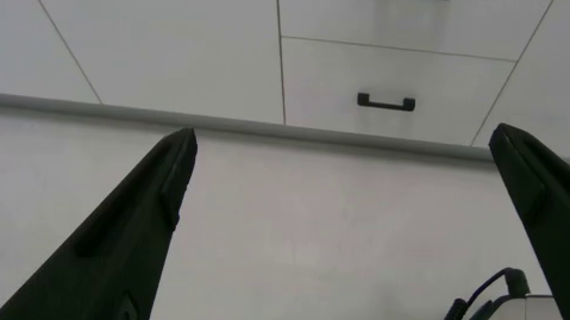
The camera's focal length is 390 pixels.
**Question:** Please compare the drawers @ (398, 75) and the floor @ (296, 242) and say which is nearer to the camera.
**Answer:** The drawers

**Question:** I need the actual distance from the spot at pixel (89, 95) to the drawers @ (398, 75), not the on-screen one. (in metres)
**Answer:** 0.588 m

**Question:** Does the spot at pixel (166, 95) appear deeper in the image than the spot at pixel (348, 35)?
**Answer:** Yes

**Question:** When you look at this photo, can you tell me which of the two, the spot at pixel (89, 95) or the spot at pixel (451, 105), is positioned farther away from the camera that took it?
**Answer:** The spot at pixel (89, 95)

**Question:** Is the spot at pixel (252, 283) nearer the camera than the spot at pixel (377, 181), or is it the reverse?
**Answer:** The spot at pixel (252, 283)

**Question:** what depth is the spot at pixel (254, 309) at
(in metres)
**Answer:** 0.650 m

